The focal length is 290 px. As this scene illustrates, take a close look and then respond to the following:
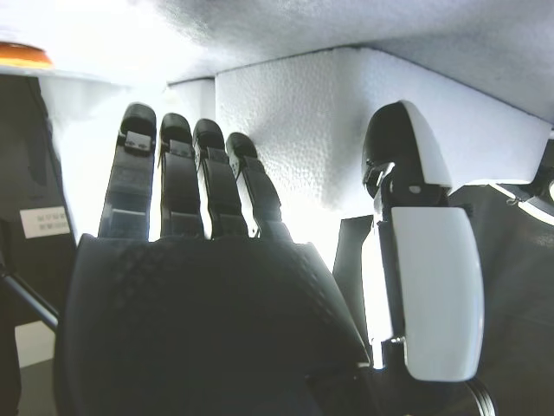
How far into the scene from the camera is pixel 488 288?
0.95 m
